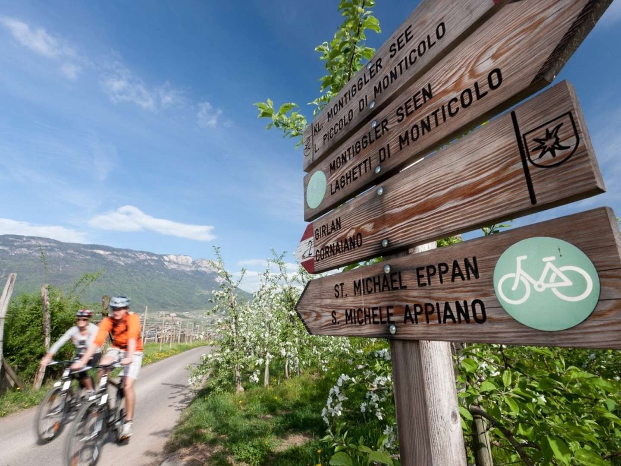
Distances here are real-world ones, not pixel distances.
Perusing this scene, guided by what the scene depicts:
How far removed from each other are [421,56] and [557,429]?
2.18m

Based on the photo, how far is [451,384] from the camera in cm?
146

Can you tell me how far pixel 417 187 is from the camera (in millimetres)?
1514

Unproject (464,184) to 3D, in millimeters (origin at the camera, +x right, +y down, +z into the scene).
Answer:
(698, -218, 1295)

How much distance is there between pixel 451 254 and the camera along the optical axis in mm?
1291

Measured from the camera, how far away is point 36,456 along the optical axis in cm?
532

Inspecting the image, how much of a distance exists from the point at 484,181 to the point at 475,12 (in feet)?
2.87

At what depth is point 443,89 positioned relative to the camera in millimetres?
1482

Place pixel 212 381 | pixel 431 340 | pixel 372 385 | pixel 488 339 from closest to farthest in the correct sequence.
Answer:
pixel 488 339 < pixel 431 340 < pixel 372 385 < pixel 212 381

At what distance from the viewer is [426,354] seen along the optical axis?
1.46m

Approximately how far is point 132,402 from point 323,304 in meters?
4.45

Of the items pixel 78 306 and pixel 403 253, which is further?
pixel 78 306

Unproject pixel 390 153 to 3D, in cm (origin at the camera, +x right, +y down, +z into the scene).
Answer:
(49, -49, 175)

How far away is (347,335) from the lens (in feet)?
6.27

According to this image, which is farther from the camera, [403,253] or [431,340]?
[403,253]

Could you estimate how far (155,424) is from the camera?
7.10 meters

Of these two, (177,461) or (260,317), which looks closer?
(177,461)

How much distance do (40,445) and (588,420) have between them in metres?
8.51

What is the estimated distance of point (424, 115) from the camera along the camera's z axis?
5.10 feet

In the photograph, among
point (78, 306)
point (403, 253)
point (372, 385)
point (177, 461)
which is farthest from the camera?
point (78, 306)

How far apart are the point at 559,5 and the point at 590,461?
1.90 meters

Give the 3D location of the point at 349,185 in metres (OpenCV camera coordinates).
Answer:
(0.28, -0.34, 2.08)

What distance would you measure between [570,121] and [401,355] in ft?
4.10
